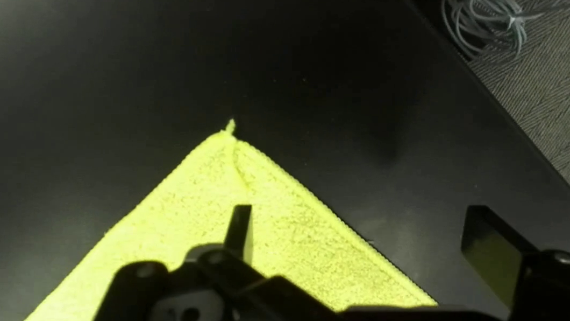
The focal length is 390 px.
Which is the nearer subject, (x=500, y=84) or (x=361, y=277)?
(x=361, y=277)

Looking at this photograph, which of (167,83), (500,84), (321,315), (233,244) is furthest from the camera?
(500,84)

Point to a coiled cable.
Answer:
(487,15)

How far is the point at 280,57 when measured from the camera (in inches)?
6.97

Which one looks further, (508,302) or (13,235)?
(13,235)

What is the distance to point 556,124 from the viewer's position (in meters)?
0.997

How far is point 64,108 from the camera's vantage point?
177 millimetres

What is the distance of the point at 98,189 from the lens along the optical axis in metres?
0.188

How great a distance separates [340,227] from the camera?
0.653ft

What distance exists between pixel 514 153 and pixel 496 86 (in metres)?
0.876

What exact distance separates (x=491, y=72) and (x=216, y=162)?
0.952 m

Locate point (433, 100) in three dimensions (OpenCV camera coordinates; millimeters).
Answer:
(71, -28, 188)

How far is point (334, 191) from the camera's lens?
0.644 ft

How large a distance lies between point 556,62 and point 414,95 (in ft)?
3.245

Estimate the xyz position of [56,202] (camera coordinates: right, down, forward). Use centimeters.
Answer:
(-10.9, 2.0, 18.8)

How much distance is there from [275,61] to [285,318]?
12.2cm

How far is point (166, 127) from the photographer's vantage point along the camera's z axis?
18.2 centimetres

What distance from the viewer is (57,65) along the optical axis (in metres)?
0.172
